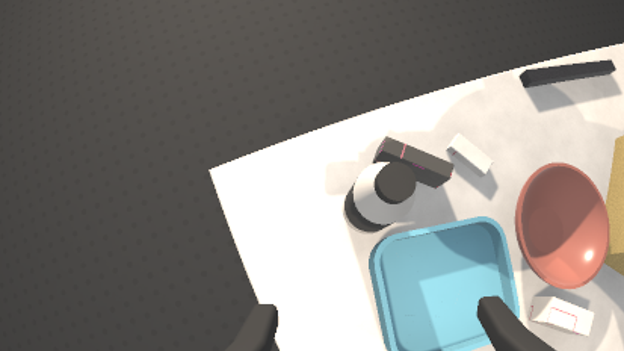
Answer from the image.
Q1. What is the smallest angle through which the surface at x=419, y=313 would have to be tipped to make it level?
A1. 0 degrees.

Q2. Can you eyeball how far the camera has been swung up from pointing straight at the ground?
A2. 16 degrees.

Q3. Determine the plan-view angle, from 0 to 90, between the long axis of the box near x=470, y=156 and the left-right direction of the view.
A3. 37 degrees.

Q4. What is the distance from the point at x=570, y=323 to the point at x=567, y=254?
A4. 8.8cm.

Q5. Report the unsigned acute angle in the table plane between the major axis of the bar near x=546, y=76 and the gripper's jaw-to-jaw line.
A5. 17 degrees.

